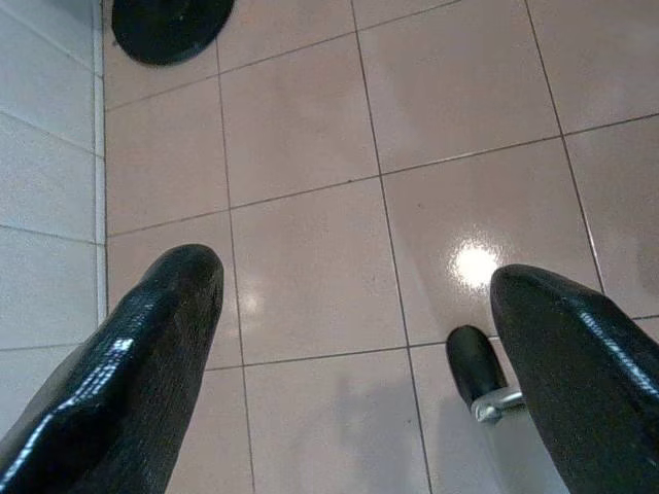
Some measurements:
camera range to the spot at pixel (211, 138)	86.3 cm
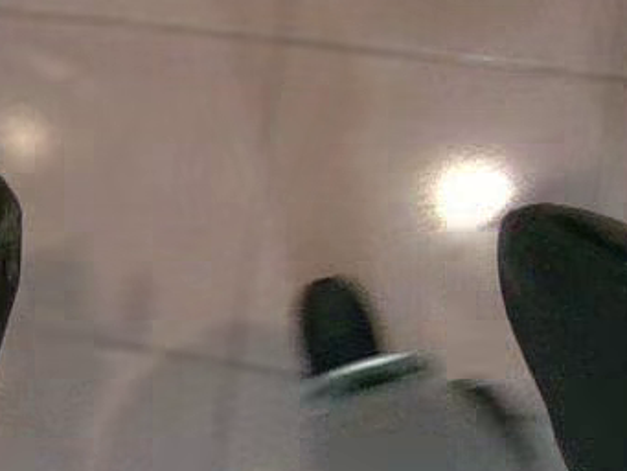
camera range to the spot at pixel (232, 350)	65.9 cm
